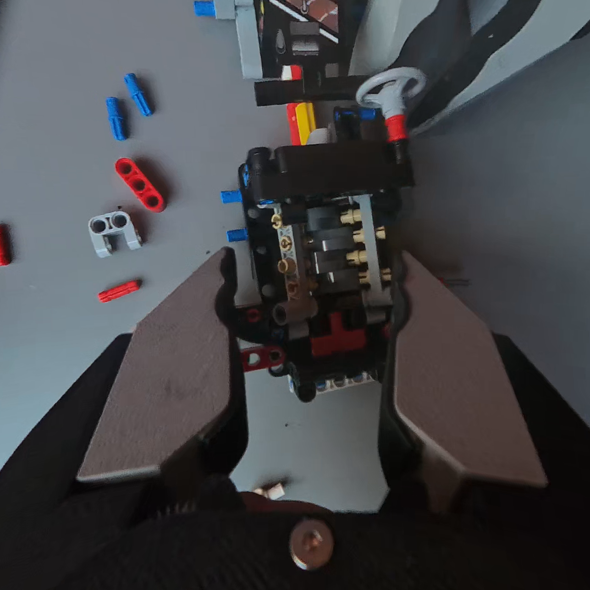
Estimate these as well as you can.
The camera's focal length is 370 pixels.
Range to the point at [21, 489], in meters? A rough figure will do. That's 0.06 m.
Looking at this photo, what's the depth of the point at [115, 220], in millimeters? Its depth is about 151 mm.
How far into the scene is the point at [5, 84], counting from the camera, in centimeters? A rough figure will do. About 15 cm.
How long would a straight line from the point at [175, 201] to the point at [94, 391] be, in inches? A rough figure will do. About 4 in, straight-line.
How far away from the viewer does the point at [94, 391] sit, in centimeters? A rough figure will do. The depth is 8 cm.
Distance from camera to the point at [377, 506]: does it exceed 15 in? no
